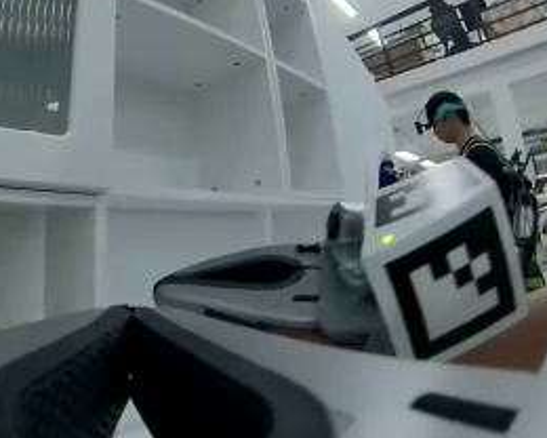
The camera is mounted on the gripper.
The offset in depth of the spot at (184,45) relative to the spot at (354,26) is -201.0 in.
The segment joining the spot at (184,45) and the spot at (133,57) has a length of 4.6 in.
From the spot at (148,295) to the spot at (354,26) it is 255.6 in.
